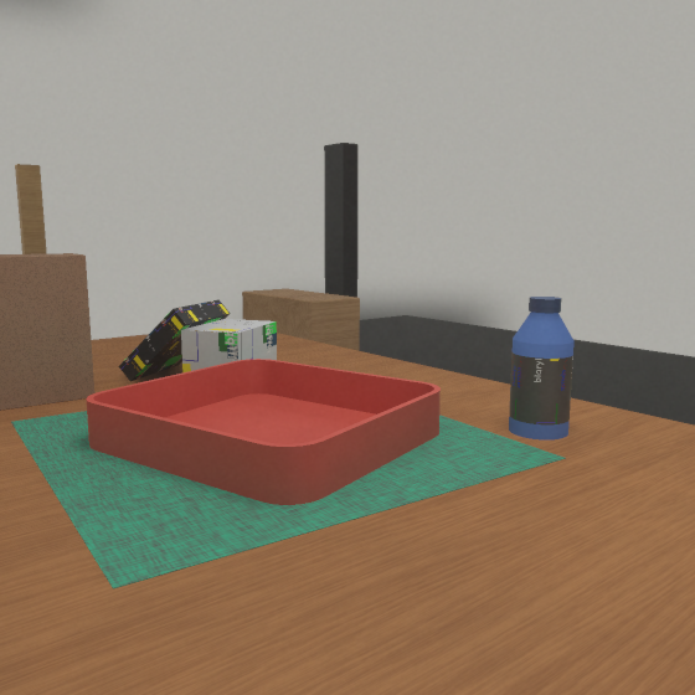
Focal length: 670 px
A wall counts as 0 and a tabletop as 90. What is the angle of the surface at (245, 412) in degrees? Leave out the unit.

90

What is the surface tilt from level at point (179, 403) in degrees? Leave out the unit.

90

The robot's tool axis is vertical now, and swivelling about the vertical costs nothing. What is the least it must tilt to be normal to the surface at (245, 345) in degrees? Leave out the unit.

90

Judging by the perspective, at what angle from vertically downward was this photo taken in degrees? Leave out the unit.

80

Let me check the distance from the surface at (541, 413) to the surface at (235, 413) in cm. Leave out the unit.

32

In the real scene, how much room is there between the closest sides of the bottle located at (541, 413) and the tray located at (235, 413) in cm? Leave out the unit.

7

